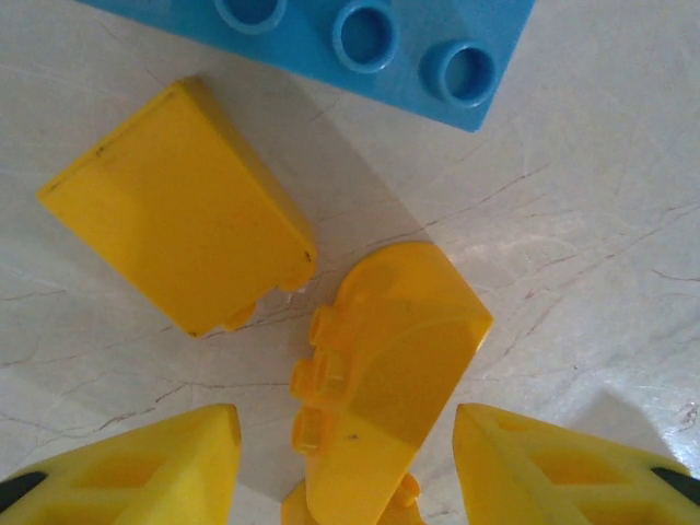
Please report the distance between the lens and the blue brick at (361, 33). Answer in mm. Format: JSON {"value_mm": 60}
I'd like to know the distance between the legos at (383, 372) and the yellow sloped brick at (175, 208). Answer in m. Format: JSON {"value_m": 0.046}
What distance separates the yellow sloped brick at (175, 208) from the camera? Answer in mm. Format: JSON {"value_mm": 73}
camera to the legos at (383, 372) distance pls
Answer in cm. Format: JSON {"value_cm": 7.5}
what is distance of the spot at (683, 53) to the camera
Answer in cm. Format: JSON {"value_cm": 8.8}
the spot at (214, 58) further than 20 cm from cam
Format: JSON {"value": false}
